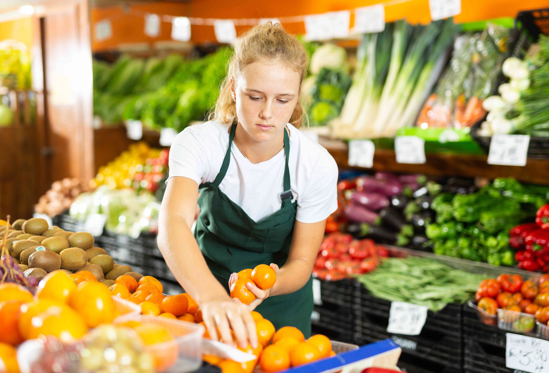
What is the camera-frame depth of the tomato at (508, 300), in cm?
210.0
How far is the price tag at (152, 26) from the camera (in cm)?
454.7
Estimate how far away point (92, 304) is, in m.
0.958
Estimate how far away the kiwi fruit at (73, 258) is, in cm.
153.3
